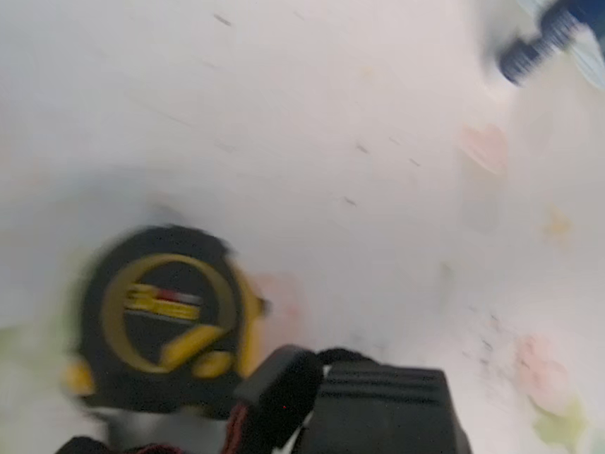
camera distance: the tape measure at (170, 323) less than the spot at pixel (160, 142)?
yes
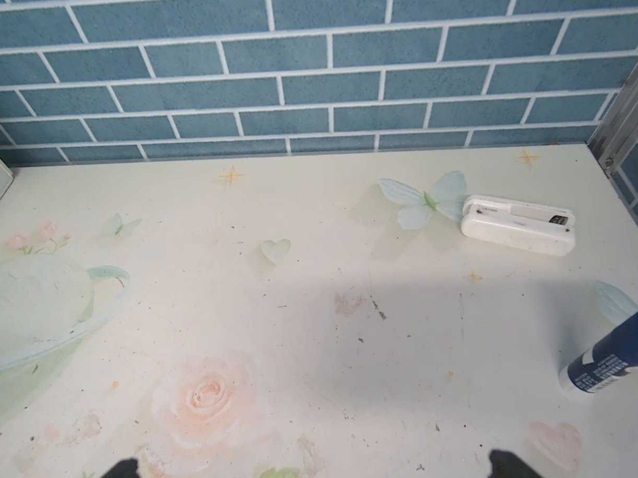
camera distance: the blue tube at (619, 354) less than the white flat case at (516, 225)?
yes
